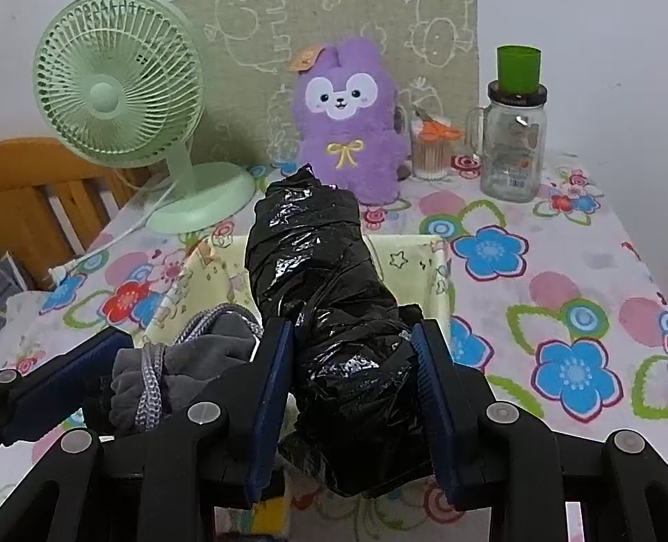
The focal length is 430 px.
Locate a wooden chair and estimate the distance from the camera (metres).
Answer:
[1, 200], 0.765 metres

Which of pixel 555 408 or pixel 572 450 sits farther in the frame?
pixel 555 408

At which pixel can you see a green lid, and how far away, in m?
[518,71], 0.403 m

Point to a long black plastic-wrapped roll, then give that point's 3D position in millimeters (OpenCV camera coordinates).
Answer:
[335,297], at (0, 8, 131)

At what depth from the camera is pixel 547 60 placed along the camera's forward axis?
19.59 inches

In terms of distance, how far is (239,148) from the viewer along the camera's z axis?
66.2 centimetres

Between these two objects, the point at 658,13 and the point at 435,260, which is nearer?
the point at 435,260

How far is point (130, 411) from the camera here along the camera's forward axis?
0.378 ft

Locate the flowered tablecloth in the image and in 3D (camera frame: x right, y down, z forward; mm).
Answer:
(564, 304), at (216, 36, 362)

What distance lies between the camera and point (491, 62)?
516mm

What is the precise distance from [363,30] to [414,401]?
1.786 feet

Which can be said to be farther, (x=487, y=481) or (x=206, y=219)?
(x=206, y=219)

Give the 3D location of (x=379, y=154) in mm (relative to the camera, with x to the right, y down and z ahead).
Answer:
(55, -141, 503)

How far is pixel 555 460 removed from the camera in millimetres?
64

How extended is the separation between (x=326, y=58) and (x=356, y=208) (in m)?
0.44

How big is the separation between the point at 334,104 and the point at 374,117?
0.05 m

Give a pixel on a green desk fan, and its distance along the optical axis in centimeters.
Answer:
(119, 103), 38.7 centimeters

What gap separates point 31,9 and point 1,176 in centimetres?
38.3

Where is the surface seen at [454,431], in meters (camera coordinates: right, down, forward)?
(0.023, 0.031, 0.076)

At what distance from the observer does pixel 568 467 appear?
0.220ft

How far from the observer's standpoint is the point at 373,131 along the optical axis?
19.59 inches

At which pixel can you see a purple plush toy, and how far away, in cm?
(349, 124), 49.3 cm

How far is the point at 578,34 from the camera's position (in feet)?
1.51
